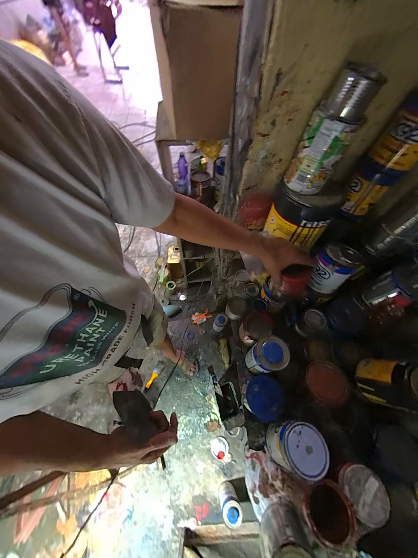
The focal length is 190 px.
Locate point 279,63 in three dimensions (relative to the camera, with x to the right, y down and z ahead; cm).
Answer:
(12.6, -38.3, 33.1)

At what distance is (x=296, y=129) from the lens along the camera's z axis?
0.427 m

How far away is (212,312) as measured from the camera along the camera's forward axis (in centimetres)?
142.8

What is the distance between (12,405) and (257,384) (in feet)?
1.593

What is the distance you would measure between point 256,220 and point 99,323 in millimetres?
564

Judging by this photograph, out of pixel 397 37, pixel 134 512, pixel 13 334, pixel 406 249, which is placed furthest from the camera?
pixel 134 512

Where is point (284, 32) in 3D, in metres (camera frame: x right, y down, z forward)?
(0.122, -0.396, 0.300)

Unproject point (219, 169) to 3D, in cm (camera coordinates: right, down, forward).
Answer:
(4.6, -49.1, 83.5)

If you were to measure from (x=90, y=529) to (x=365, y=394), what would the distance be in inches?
53.82

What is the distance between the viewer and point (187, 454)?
1.026m

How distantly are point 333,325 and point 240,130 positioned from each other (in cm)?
61.8

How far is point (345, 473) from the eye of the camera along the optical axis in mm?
433

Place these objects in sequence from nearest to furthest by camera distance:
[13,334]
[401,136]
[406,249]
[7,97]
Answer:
[7,97], [13,334], [401,136], [406,249]

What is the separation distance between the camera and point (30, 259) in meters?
0.173

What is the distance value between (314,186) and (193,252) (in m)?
0.834

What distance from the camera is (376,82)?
1.004ft

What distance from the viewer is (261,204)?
0.605 m

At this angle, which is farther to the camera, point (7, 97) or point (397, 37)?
point (397, 37)

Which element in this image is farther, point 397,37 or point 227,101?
point 227,101

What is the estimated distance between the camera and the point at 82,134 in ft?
0.580

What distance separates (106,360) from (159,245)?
1.555 meters

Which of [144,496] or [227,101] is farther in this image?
[144,496]

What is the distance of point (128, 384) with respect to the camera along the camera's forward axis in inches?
16.33
